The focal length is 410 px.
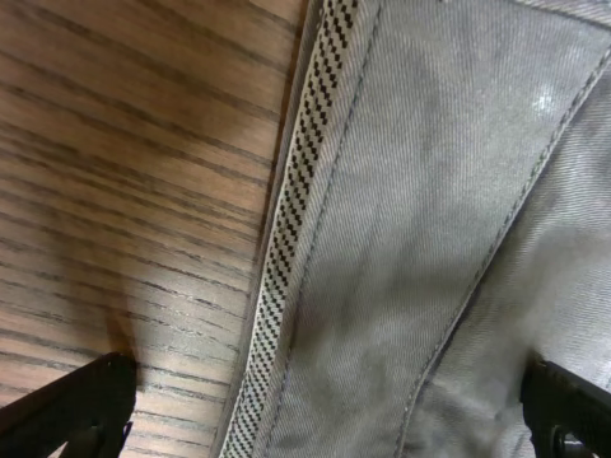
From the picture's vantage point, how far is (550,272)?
0.092 meters

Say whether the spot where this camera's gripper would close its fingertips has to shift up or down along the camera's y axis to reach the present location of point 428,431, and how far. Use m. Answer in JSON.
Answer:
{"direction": "down", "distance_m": 0.022}

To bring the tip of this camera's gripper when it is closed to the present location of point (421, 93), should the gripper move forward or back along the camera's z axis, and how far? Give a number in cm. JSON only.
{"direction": "back", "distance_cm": 1.8}

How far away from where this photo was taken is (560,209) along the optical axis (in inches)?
3.36

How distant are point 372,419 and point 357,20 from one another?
94 millimetres

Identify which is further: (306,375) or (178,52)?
(306,375)

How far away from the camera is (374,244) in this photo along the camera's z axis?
0.089 m

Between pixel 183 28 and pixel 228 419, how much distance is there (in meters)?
0.094

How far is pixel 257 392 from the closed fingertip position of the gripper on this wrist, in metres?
0.021

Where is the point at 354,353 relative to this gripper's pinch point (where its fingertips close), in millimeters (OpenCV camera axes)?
(6, -4, 4)

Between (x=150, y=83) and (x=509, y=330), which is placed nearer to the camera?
(x=150, y=83)

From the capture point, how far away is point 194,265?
3.67 inches

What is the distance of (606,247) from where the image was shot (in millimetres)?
90

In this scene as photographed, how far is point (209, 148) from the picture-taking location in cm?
8.3

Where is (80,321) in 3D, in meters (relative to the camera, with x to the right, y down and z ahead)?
(-0.051, 0.021, 0.097)

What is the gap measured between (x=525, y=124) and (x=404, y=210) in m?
0.030

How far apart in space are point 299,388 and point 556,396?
0.188ft

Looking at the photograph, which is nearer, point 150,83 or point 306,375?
point 150,83

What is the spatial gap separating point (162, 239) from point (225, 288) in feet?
0.058

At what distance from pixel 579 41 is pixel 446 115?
0.093 ft

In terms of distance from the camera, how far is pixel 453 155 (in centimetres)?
8.2

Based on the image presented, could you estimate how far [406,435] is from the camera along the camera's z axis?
0.111 meters

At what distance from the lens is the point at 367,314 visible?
96mm

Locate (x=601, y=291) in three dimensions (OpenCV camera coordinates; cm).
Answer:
(7.2, 1.5, 9.5)

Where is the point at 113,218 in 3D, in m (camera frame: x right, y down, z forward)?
(-0.039, -0.002, 0.087)
